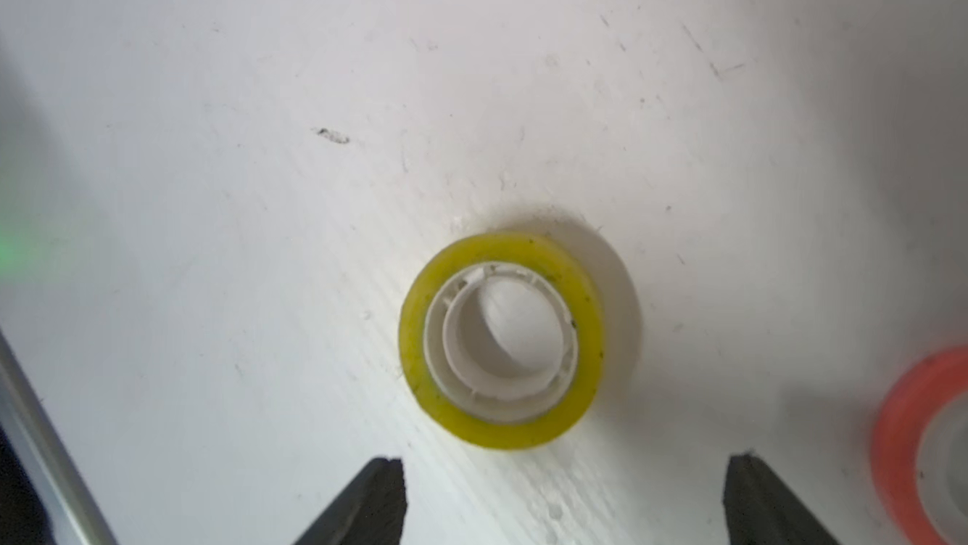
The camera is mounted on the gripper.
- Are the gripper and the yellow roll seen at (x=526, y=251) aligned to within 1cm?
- nope
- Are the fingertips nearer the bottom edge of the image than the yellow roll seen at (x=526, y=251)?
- Yep.
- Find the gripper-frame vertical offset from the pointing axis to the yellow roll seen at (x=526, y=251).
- Move 30mm up.
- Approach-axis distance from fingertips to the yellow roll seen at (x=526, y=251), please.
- Estimated 31mm.
